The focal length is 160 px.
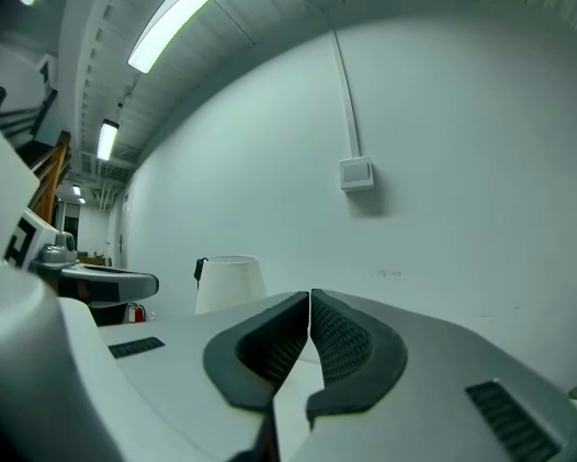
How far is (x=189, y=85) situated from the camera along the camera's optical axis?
110.4cm

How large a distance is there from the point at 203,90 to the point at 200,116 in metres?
0.357

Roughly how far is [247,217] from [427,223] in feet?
1.939

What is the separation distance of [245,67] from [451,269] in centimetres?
142.9

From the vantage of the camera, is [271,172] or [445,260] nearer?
[445,260]

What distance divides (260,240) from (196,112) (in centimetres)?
120.6

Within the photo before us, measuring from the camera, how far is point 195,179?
34.99 inches

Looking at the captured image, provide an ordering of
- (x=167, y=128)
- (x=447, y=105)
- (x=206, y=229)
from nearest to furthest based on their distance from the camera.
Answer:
(x=447, y=105) → (x=206, y=229) → (x=167, y=128)

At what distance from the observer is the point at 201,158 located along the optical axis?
0.878 metres

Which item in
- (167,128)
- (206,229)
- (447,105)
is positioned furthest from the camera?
(167,128)

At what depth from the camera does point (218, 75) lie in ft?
3.097

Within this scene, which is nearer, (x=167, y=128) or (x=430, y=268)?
(x=430, y=268)

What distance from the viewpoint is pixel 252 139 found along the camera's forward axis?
649 mm

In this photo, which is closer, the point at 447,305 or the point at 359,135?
the point at 447,305

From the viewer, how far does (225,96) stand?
2.720ft

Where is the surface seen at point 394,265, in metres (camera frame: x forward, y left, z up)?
(0.366, -0.264, -0.093)

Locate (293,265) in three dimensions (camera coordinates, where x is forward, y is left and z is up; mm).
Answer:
(523, -14, -108)

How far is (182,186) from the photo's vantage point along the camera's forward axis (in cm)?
98.4

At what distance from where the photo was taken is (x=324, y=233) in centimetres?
46.9

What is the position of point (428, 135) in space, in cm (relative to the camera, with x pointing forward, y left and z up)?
(30.3, -37.5, 25.2)

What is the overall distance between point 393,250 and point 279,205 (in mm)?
378

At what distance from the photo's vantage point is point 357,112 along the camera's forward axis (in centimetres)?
41.0

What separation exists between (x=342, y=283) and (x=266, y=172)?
46.2cm
